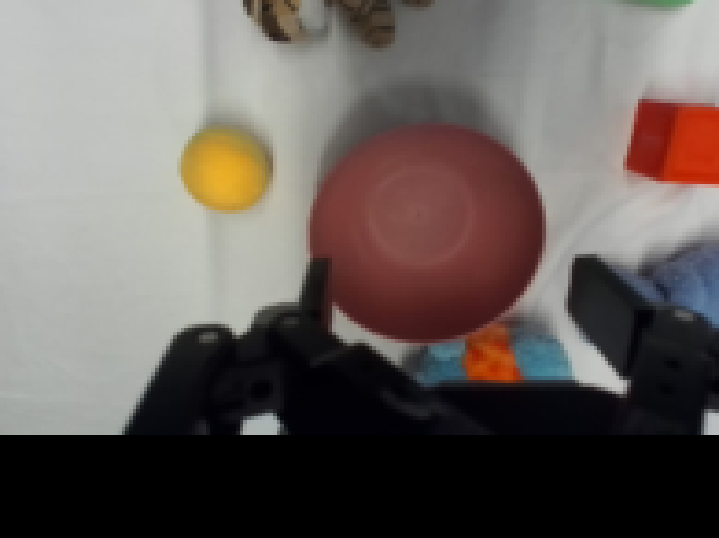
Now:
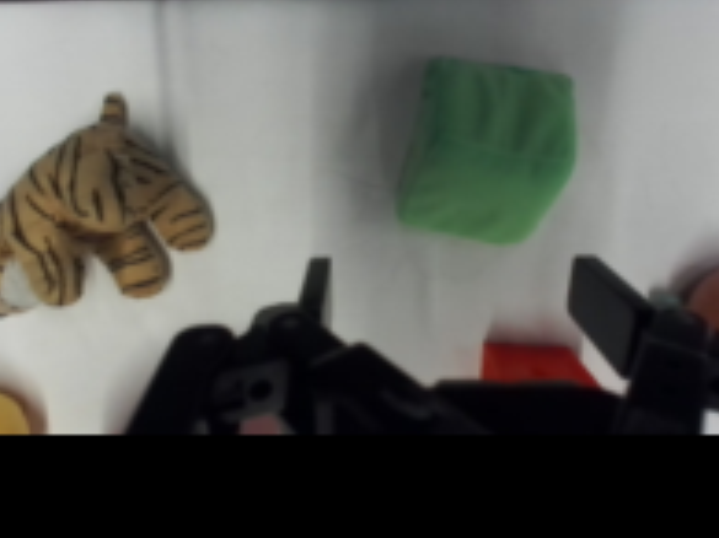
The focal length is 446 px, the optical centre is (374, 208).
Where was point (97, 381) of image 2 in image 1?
[322, 129]
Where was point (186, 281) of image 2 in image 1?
[406, 41]
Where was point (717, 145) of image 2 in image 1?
out of view
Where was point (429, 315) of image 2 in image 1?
[600, 75]
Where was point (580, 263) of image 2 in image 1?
on the gripper
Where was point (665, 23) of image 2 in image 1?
out of view
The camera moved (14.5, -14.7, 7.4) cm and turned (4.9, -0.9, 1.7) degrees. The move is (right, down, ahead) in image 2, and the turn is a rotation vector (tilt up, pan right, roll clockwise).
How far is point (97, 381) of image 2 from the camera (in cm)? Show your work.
In image 1: (322, 129)
Lens distortion: small
With the camera's turn undone = (322, 129) rotated by (-4.9, 0.9, -1.7) degrees = (328, 169)
Shift in x = 328 - 97 = 231 px
Pixels from centre = 328 - 374 = -46 px
Depth = (focal length * move right - pixels from centre * move ahead) / shift = (446 * 14.5 - (-46) * 7.4) / 231 = (6467 - (-340.4)) / 231 = 6807.4 / 231 = 29.5 cm
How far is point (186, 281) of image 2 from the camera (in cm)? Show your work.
In image 1: (406, 41)
Lens distortion: small
With the camera's turn undone = (406, 41) rotated by (-4.9, 0.9, -1.7) degrees = (408, 82)
Shift in x = 408 - 186 = 222 px
Pixels from centre = 408 - 374 = 34 px
Depth = (focal length * move right - pixels from centre * move ahead) / shift = (446 * 14.5 - 34 * 7.4) / 222 = (6467 - 251.6) / 222 = 6215.4 / 222 = 28.0 cm
